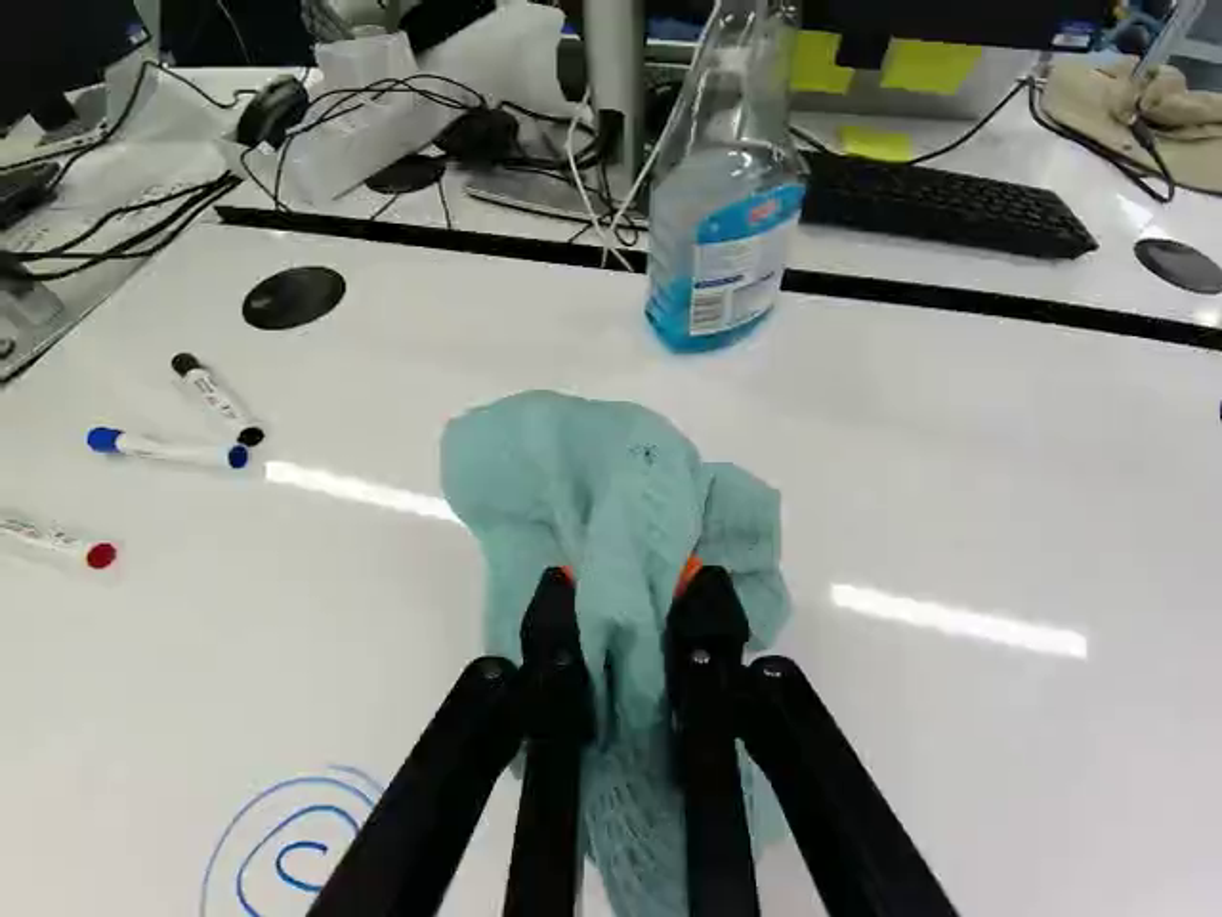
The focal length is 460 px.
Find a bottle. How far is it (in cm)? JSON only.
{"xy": [728, 176], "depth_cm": 27.3}
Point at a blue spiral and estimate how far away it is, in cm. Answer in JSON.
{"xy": [337, 797], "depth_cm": 21.6}
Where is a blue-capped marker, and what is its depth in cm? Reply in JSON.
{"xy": [107, 440], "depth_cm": 31.4}
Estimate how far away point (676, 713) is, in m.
0.115
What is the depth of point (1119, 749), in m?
0.223
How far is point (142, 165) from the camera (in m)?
0.644
